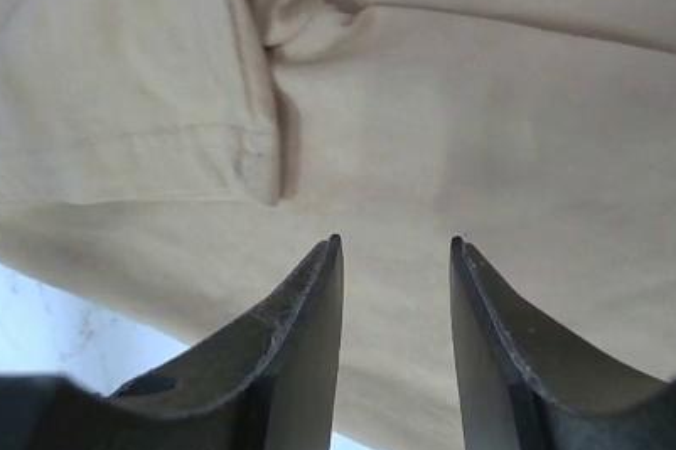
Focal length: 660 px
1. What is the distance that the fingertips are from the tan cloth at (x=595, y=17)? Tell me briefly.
The distance separating the tan cloth at (x=595, y=17) from the fingertips is 2.8 inches.
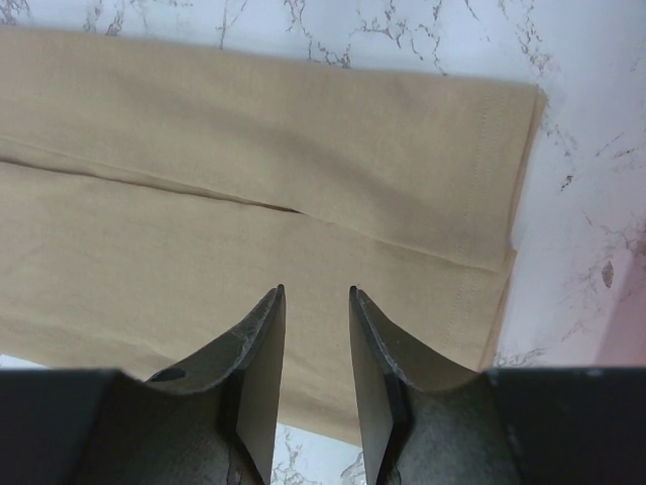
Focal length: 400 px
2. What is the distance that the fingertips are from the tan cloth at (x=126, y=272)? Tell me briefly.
The distance separating the tan cloth at (x=126, y=272) from the fingertips is 6.7 inches.
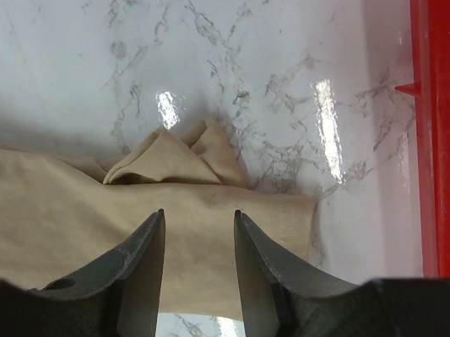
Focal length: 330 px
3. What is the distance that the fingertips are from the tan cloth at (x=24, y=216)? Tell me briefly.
The distance separating the tan cloth at (x=24, y=216) from the fingertips is 7.3 inches.
